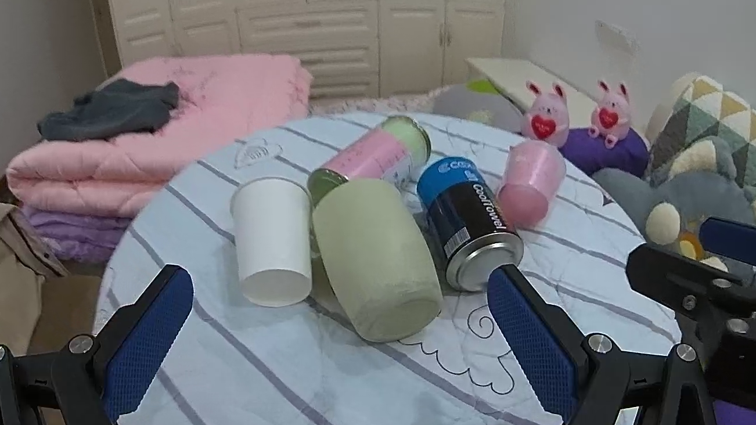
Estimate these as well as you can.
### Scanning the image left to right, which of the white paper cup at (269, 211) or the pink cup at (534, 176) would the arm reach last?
The pink cup.

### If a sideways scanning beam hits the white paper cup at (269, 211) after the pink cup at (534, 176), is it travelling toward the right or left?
Left.

